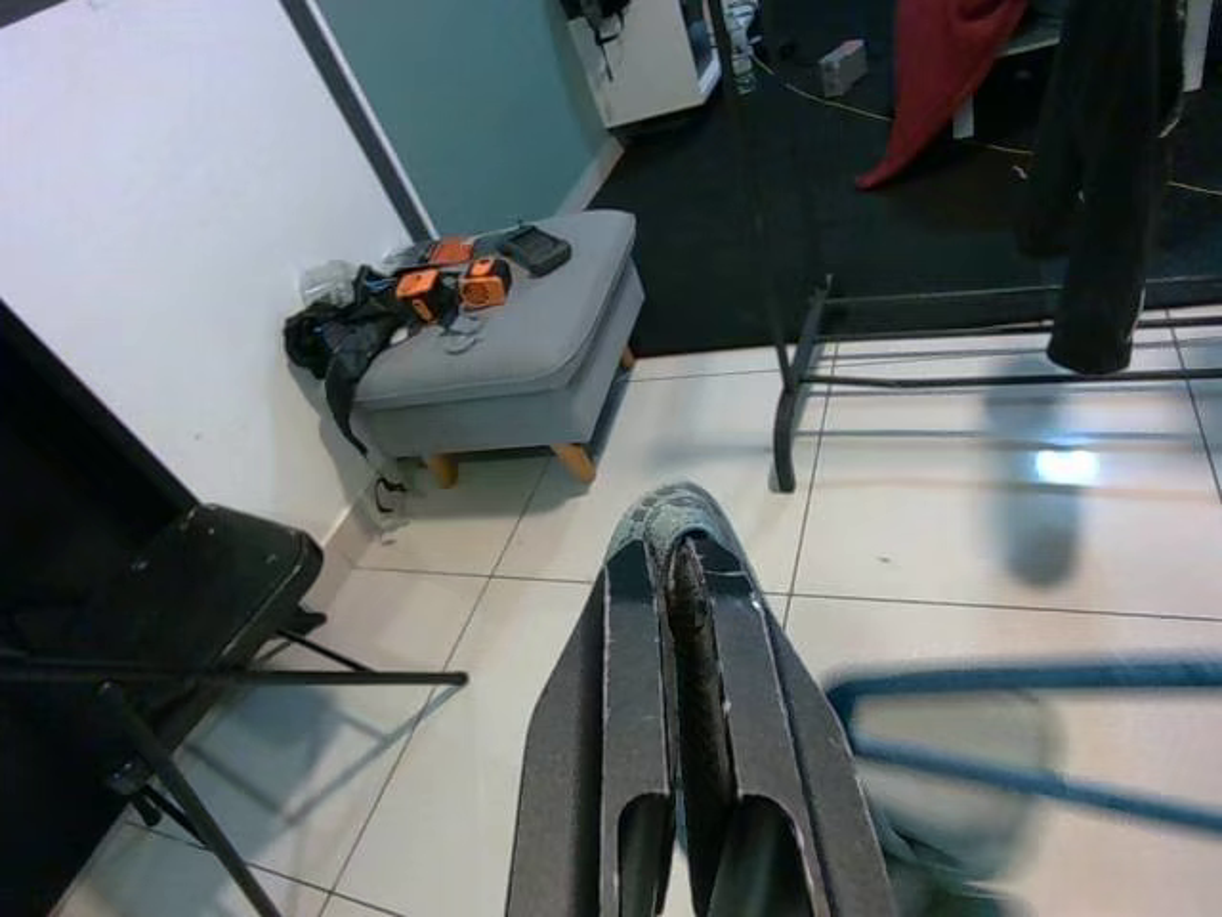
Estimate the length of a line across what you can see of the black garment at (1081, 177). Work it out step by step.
Actual size ≈ 14.3 cm
Edge pixels: (1032, 168), (1160, 192)
Apparent size = sqrt((1160 - 1032)^2 + (192 - 168)^2) = 130 px
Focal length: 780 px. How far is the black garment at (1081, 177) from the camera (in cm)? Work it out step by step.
Distance from the camera = focal length * actual size / apparent size = 780 * 14.3 / 130 = 85.8 cm
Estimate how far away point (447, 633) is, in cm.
126.6
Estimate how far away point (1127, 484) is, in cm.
105.9
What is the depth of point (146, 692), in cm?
87.9
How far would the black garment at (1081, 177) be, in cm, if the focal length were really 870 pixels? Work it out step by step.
Distance from the camera = focal length * actual size / apparent size = 870 * 14.3 / 130 = 95.7 cm
